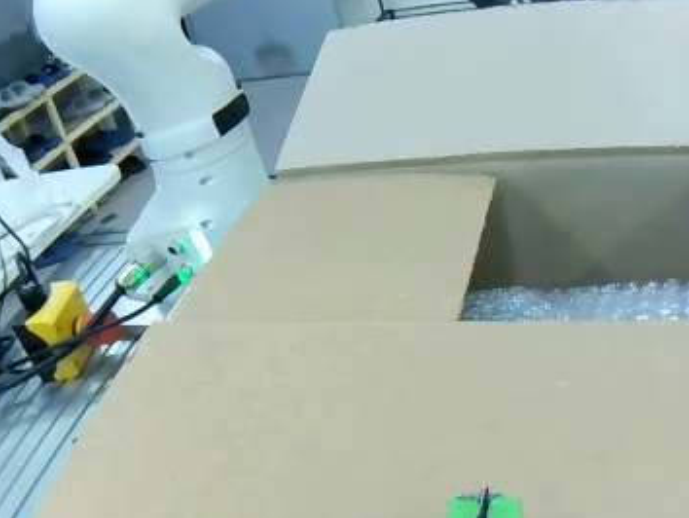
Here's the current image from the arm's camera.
Prompt: How much farther from the viewer is the spot at [86, 82] than the spot at [384, 145]?
A: 2876 mm
B: 1527 mm
Response: A

Prompt: Estimate the camera's range to the spot at [388, 388].
A: 366 mm
B: 206 mm
Response: B

Prompt: Tell which is farther away: the spot at [104, 30] or the spot at [49, 314].
A: the spot at [49, 314]
B: the spot at [104, 30]
Response: A

Prompt: Give me the depth of the spot at [36, 102].
A: 1336 mm
B: 646 mm
C: 2765 mm
D: 312 mm
Response: C

Prompt: Work out how far the spot at [86, 82] is from the spot at [384, 145].
A: 3253 mm
B: 7676 mm
C: 11792 mm
D: 4997 mm
Response: A

Prompt: So how far away from us is the spot at [312, 320] in this picture?
A: 2673 mm
B: 263 mm
C: 570 mm
D: 1234 mm
Response: B

Prompt: Could you tell me how far apart the spot at [104, 30] and the spot at [36, 102] really are?
A: 2533 mm
B: 1382 mm
Response: A

